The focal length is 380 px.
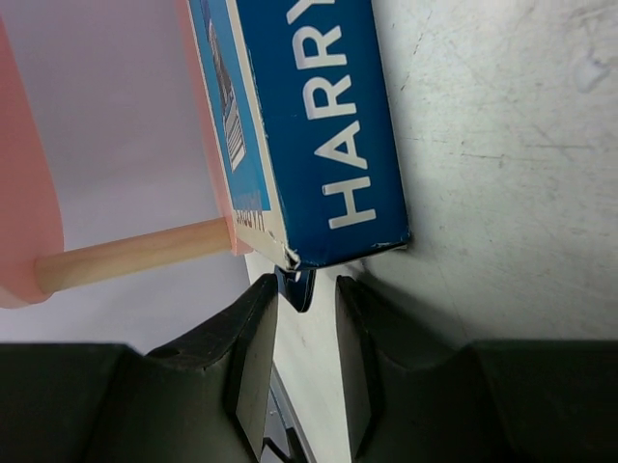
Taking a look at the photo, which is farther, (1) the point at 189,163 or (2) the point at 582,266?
(1) the point at 189,163

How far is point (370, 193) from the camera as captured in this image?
93mm

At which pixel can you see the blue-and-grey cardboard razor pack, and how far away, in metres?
(309,126), 0.089 metres

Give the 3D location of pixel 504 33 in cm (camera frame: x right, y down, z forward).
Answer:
(3.1, -3.1, 5.9)

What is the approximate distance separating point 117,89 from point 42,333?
0.346m

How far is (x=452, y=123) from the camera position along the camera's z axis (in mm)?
74

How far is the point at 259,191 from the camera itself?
108 millimetres

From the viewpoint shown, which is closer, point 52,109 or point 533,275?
point 533,275

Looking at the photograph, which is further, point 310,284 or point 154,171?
point 154,171

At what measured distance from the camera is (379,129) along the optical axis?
3.68 inches

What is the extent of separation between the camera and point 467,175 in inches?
2.89

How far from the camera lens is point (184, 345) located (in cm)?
7.9

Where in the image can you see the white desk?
[502,145]

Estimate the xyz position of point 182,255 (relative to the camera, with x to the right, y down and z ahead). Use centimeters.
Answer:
(-10.8, 2.1, 32.7)

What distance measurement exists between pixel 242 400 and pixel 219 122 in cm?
11.8

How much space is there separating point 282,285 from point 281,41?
8.6cm

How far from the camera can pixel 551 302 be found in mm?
61

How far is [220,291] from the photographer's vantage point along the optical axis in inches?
23.01

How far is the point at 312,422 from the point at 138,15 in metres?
0.510
